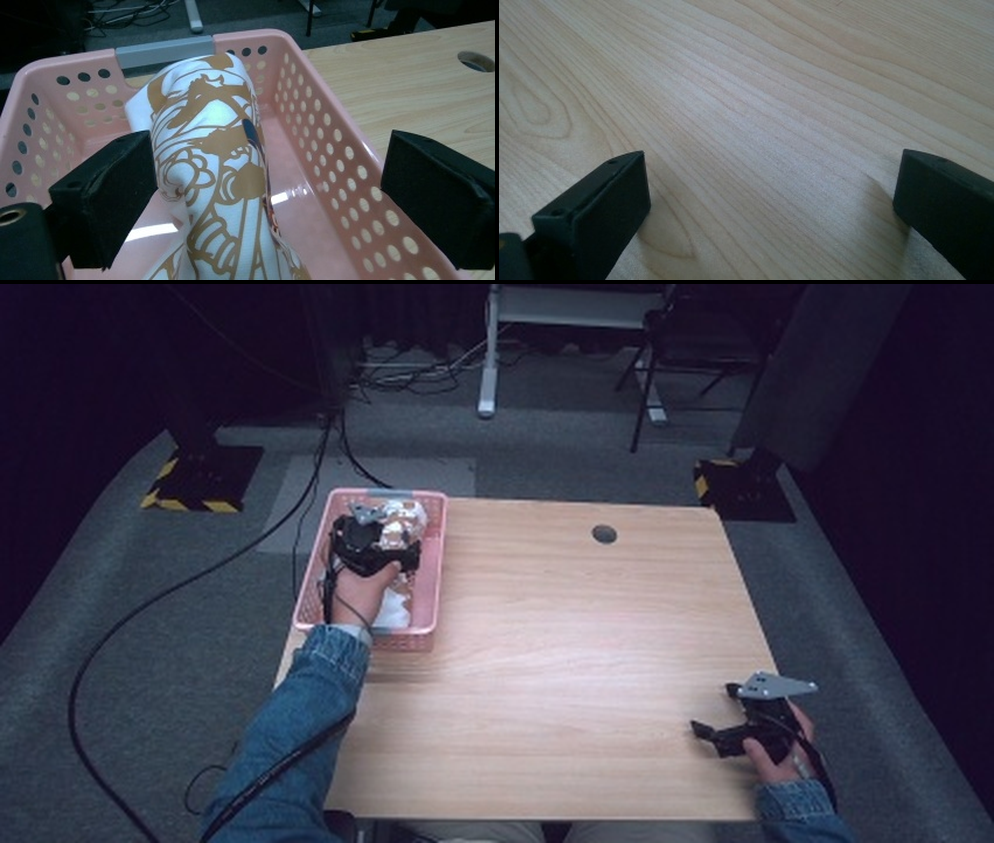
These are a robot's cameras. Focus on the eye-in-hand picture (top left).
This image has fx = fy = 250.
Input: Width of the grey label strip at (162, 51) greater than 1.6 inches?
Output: No
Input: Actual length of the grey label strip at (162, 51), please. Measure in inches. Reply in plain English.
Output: The estimated length of the grey label strip at (162, 51) is 3.0 inches.
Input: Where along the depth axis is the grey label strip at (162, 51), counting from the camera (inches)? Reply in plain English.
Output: The image puts the grey label strip at (162, 51) at a depth of 8.1 inches.
